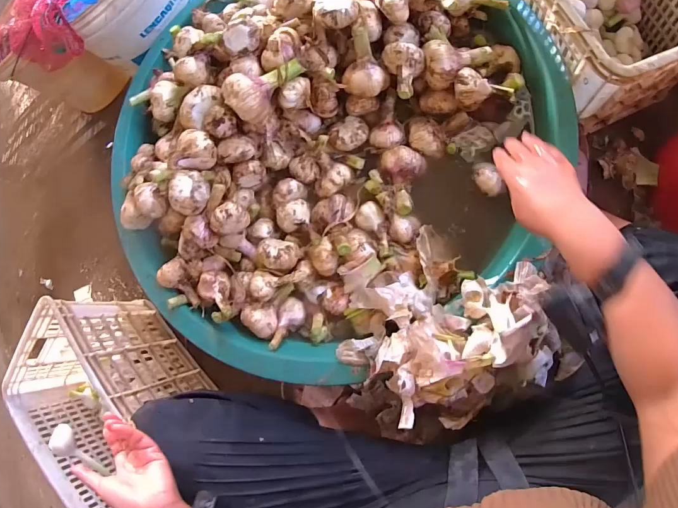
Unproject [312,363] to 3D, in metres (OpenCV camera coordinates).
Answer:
(-0.033, 0.140, 0.481)

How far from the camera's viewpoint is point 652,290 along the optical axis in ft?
0.827

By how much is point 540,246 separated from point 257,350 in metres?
0.392

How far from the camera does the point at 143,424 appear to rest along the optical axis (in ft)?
1.303

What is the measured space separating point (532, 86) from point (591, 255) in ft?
1.061

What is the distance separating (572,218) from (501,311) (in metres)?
0.138

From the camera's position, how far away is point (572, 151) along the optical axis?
1.417 ft

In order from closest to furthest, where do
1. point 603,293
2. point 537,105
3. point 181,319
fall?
point 603,293 → point 537,105 → point 181,319

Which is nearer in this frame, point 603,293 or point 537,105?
point 603,293

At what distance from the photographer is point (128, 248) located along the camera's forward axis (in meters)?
0.577

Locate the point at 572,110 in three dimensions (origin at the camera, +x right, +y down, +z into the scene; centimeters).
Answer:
(32.3, -18.9, 43.5)

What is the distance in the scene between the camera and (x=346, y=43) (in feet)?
1.625

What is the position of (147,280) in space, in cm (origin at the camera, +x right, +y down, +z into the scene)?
(-30.3, 4.7, 56.4)

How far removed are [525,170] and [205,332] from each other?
467mm

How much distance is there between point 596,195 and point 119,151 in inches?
35.17

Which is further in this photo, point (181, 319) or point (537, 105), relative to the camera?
point (181, 319)

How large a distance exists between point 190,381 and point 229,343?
0.900ft

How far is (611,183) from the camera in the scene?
1.985ft

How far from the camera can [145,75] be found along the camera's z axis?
0.598m

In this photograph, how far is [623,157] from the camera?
586 millimetres

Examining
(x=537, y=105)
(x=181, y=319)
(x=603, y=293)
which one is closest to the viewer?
(x=603, y=293)

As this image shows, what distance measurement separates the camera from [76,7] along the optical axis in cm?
42.4
